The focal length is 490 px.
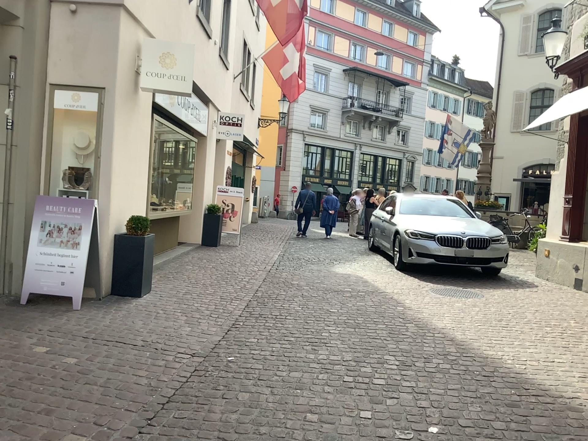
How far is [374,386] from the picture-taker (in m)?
3.44

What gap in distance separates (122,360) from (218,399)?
98 centimetres

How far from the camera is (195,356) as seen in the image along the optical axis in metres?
3.93

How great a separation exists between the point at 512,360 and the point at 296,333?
1882mm

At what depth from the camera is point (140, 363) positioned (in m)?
3.69

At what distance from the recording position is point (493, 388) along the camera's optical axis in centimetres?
341

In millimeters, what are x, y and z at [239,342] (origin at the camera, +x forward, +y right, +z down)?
(4336, -447, 1078)

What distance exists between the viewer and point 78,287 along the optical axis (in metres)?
4.88

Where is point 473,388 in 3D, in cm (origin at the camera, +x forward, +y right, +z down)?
(341, 128, 117)

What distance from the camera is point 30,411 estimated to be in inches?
111

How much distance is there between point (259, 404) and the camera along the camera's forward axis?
3109 mm

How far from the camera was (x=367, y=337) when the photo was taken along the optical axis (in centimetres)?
458

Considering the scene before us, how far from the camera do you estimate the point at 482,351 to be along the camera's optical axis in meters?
4.21

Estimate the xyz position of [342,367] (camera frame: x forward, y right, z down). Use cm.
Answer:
(379, 41, 114)
